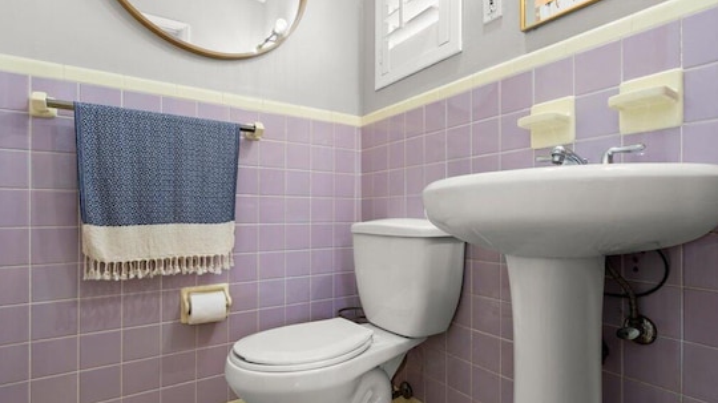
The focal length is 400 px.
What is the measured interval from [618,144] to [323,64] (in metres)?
1.23

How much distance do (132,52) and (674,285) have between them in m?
1.68

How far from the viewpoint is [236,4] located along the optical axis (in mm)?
1577

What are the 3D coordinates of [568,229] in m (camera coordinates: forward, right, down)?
(0.62, 0.33, 0.04)

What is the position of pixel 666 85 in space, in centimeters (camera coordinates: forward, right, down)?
(83, 65, -24)

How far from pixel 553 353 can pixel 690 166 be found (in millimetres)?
438

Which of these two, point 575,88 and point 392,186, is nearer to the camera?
point 575,88

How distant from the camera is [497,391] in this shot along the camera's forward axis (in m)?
1.19

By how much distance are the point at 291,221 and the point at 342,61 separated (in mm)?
759

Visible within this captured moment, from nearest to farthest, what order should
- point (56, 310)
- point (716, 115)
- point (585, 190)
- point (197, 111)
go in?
point (585, 190), point (716, 115), point (56, 310), point (197, 111)

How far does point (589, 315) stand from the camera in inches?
31.9

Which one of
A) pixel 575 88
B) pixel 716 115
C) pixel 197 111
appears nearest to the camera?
pixel 716 115

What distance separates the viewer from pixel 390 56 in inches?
66.3

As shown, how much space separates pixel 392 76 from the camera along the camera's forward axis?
1.67 m

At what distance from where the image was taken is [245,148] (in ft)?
5.09

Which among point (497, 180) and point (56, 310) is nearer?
point (497, 180)

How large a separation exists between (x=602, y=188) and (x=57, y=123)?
145cm

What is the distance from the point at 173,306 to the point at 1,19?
98 centimetres

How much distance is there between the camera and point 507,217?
65 centimetres

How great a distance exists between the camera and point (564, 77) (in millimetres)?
1057

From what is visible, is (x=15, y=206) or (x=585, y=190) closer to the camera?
(x=585, y=190)

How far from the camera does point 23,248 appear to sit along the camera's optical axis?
120 cm

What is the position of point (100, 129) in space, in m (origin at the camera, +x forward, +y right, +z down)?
(1.23, -0.77, -0.21)
